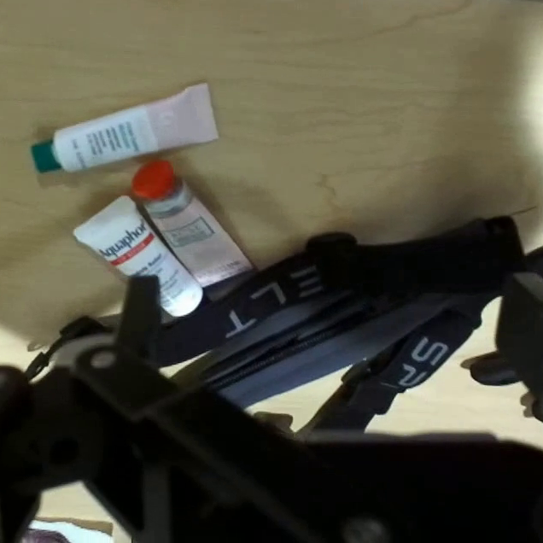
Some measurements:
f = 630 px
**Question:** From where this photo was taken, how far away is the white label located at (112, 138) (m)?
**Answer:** 0.229 metres

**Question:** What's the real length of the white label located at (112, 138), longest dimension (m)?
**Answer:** 0.037 metres

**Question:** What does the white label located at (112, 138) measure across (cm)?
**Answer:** 1.6 centimetres

